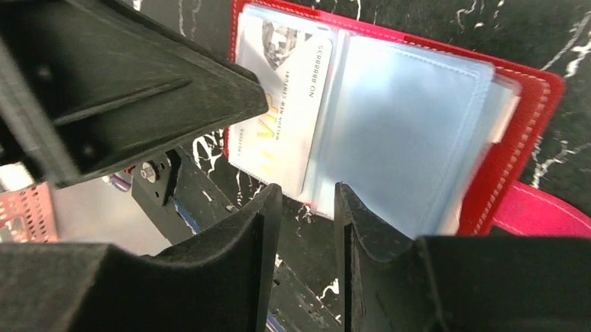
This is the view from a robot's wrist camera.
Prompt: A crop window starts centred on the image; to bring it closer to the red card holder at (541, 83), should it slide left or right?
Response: right

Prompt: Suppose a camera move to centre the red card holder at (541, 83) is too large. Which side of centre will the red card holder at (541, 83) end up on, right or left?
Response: left

